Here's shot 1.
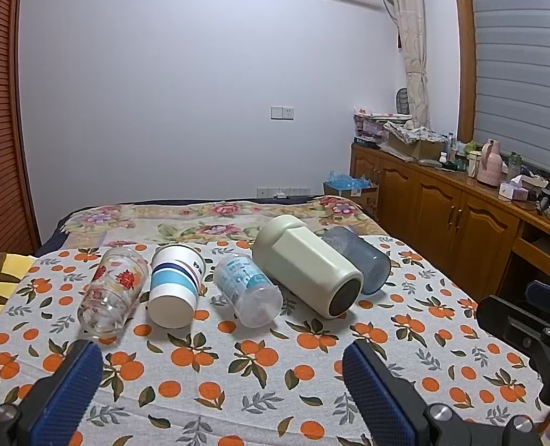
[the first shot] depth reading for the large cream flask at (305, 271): 37.8 cm
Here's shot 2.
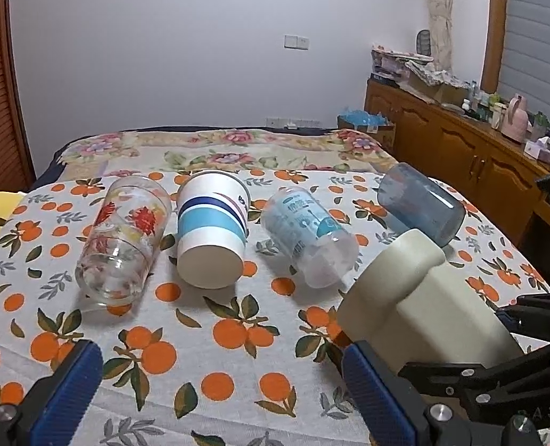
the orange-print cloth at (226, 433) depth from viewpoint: 16.1 cm
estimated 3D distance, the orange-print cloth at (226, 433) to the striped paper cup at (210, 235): 13.7 cm
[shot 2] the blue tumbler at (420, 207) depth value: 34.7 cm
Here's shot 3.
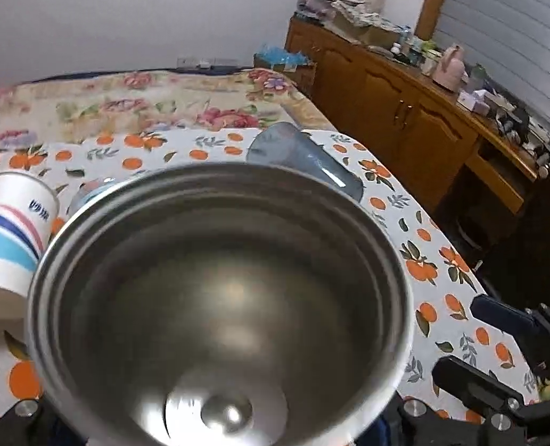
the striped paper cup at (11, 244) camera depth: 14.8 cm
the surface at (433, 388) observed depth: 21.7 cm
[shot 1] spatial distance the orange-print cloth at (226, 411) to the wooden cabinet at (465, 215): 162.5 cm
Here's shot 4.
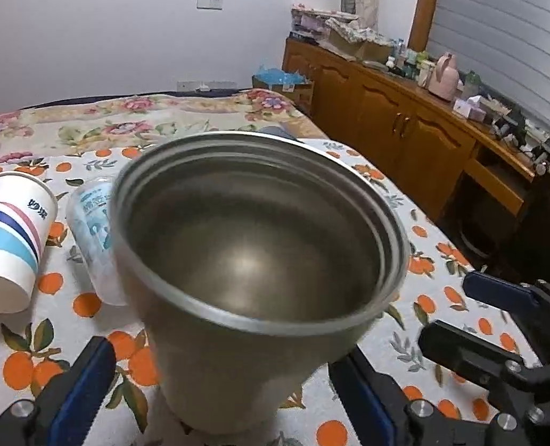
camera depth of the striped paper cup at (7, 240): 15.3 cm
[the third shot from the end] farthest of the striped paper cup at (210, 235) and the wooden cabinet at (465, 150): the wooden cabinet
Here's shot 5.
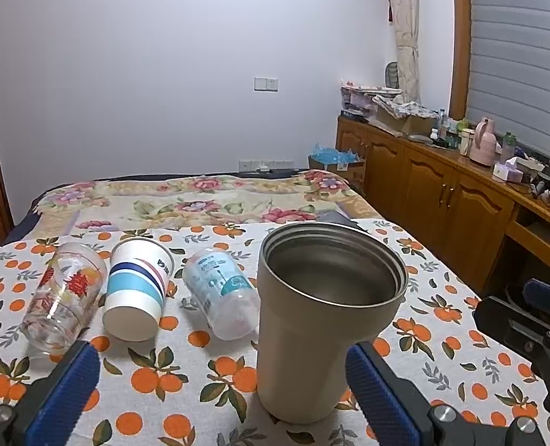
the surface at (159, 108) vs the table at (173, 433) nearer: the table at (173, 433)
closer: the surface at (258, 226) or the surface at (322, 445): the surface at (322, 445)
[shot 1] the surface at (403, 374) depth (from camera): 30.2 cm
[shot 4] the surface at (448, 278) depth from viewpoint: 30.9 cm
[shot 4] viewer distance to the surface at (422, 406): 7.2 cm
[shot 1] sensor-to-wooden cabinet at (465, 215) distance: 148.4 cm
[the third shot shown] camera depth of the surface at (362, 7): 175.6 cm
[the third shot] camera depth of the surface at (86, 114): 87.2 cm
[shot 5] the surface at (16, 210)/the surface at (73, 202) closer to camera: the surface at (73, 202)
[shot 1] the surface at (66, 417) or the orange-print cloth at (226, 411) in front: the surface at (66, 417)
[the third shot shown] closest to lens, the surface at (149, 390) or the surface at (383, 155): the surface at (149, 390)
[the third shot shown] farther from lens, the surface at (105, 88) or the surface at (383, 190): the surface at (105, 88)
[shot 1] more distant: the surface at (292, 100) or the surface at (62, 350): the surface at (292, 100)
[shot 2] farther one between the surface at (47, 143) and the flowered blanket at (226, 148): the surface at (47, 143)
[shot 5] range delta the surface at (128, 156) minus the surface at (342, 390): 184.8 cm
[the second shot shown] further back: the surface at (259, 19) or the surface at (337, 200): the surface at (259, 19)
